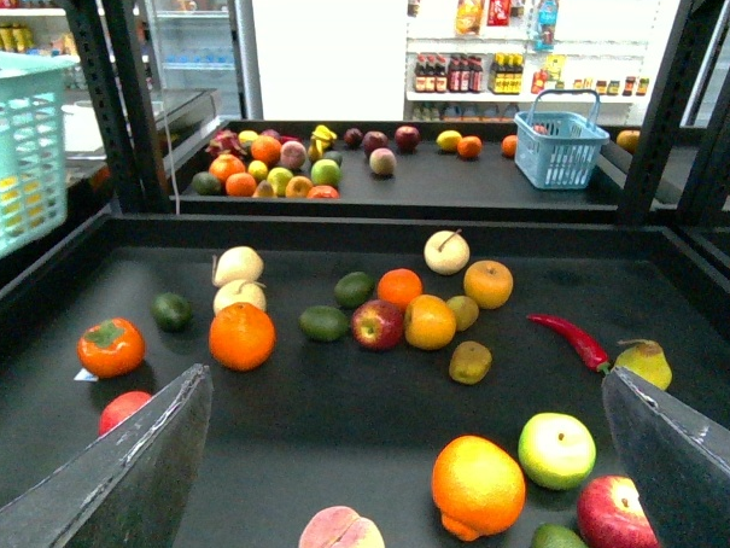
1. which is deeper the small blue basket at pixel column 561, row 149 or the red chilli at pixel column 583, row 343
Looks like the small blue basket.
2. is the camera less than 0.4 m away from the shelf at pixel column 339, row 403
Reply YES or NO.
NO
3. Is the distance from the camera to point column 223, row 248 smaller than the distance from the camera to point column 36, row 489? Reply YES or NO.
NO
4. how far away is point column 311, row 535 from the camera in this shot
Depth: 0.446 m.
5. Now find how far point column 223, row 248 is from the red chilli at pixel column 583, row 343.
approx 0.725 m
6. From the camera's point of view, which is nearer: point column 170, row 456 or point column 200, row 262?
The nearer one is point column 170, row 456.
